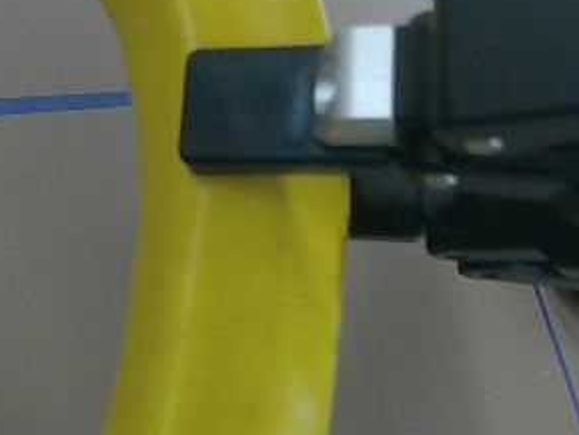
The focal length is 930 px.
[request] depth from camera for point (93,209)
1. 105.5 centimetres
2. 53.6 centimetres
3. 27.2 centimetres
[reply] 2. 53.6 centimetres
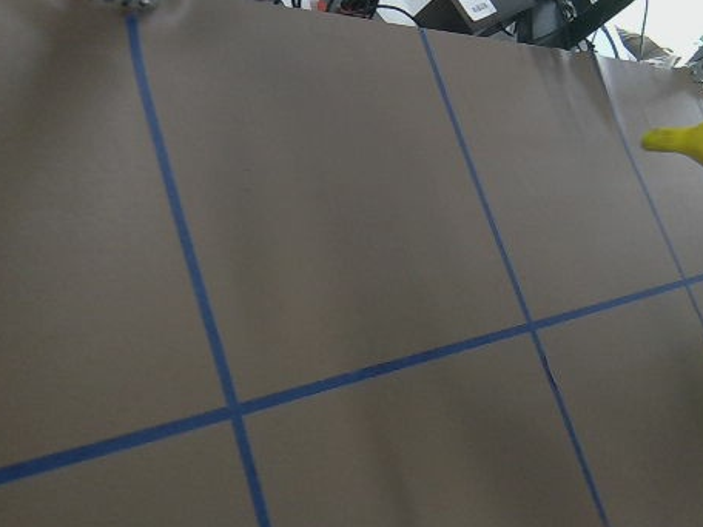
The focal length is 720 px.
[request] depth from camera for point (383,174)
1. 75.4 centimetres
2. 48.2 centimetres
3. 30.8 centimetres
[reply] 1. 75.4 centimetres
